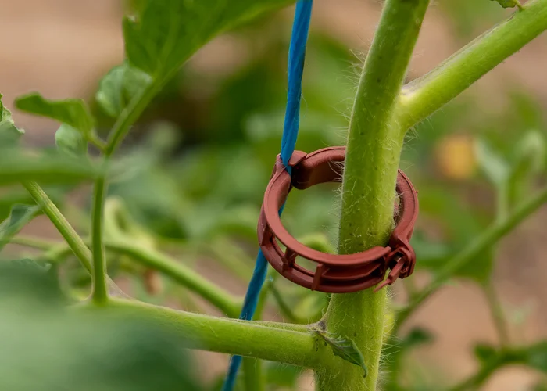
Jaw opening for the red plastic clip at (327,263)?
24 mm
camera to the red plastic clip at (327,263) distance pls
[1] 94 mm [2] 151 mm [3] 58 mm
[2] 151 mm
